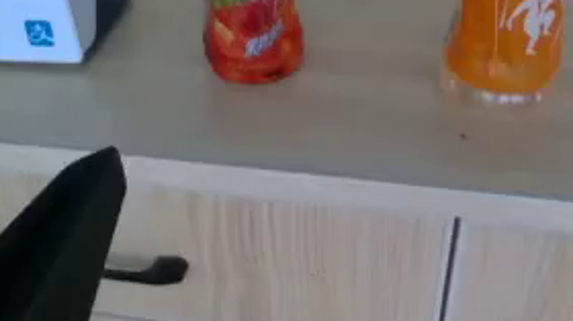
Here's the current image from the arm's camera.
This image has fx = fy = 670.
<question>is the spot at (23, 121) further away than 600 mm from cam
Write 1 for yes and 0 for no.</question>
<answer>0</answer>
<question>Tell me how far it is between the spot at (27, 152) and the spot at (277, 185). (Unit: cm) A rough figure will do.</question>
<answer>Best guess: 15 cm.</answer>
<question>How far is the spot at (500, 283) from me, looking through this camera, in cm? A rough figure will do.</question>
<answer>The camera is 39 cm from the spot at (500, 283).</answer>
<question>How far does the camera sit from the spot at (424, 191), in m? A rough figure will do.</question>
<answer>I'd estimate 0.35 m.</answer>
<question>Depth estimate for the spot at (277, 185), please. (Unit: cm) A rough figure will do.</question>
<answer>The spot at (277, 185) sits about 37 cm away.</answer>
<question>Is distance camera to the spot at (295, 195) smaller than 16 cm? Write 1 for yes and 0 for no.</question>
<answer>0</answer>
